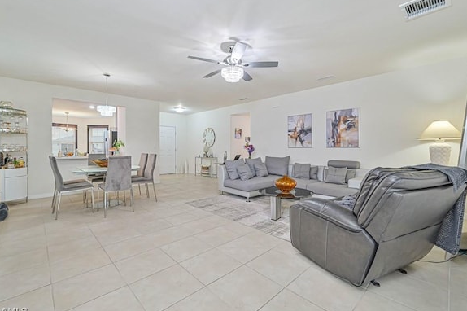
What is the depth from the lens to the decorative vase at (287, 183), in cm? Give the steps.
Edge pixels: (280, 193), (294, 179)
Actual size parallel to the image plane ≈ 30.4 cm
Apparent size = sqrt((294 - 280)^2 + (193 - 179)^2) = 20 px
Focal length ≈ 220 px
Distance = focal length * actual size / apparent size = 220 * 30.4 / 20 = 334.4 cm
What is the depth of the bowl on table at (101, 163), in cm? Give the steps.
Edge pixels: (92, 162), (108, 161)
Actual size parallel to the image plane ≈ 29.9 cm
Apparent size = sqrt((108 - 92)^2 + (162 - 161)^2) = 16 px
Distance = focal length * actual size / apparent size = 220 * 29.9 / 16 = 411.1 cm
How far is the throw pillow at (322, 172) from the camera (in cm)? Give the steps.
Edge pixels: (322, 166), (321, 181)
Actual size parallel to the image plane ≈ 34.6 cm
Apparent size = sqrt((322 - 321)^2 + (181 - 166)^2) = 15 px
Distance = focal length * actual size / apparent size = 220 * 34.6 / 15 = 507.5 cm
